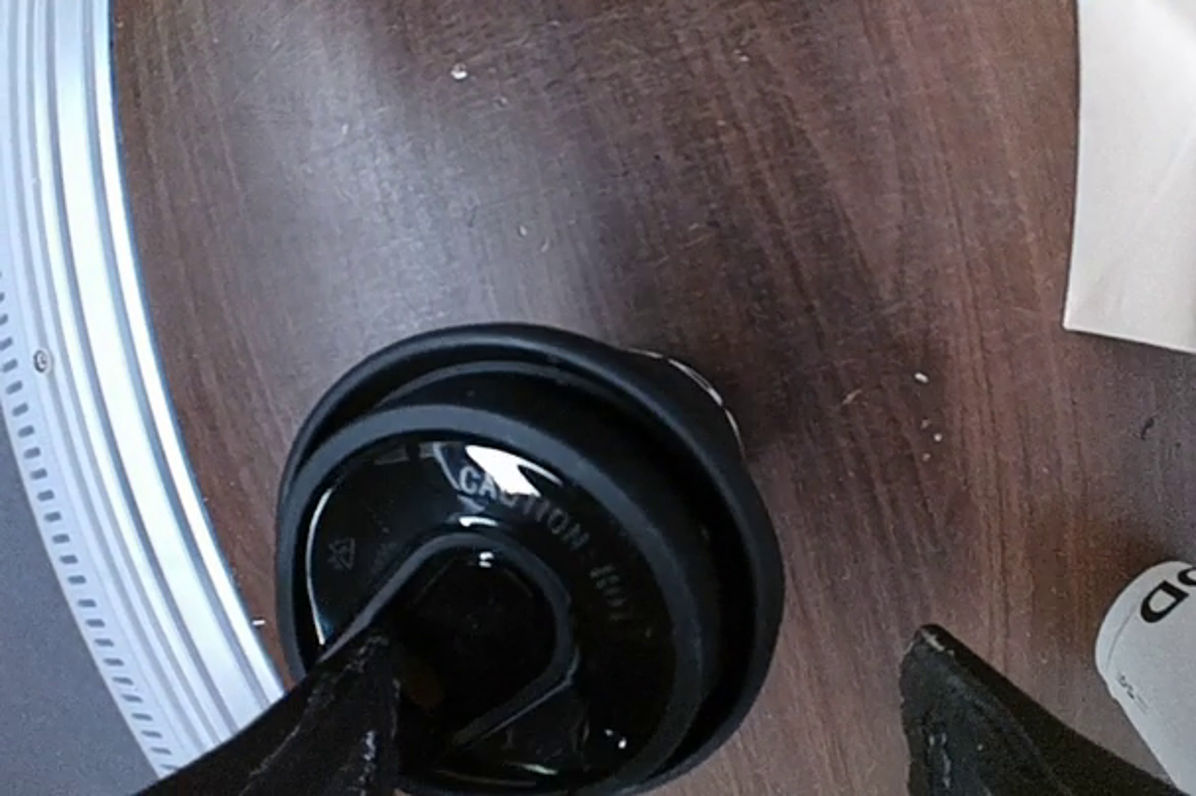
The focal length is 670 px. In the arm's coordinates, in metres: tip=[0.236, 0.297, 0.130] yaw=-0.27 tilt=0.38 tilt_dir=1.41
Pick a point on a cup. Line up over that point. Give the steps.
Cup: pixel (1179, 637)
Spot straight below the gripper: (651, 676)
Offset right in the picture ≈ 0.181 m
Offset up in the picture ≈ -0.062 m (measured in the arm's xy plane; from this camera angle, the point appears above the landing spot)
Picture right, in the arm's axes = (cos(yaw), sin(yaw)) = (cos(-0.27), sin(-0.27)) = (0.964, -0.267)
Picture up, in the arm's axes = (-sin(yaw), cos(yaw)) = (0.267, 0.964)
Move = offset right · picture right + offset up · picture up = 0.181 · (0.964, -0.267) + (-0.062) · (0.267, 0.964) = (0.158, -0.108) m
Target = tip + move = (0.236, 0.297) + (0.158, -0.108) = (0.394, 0.189) m
Distance to move = √(0.158² + (-0.108)²) = 0.191 m
Already lined up (within 0.02 m)? 0.191 ≥ 0.02, so no
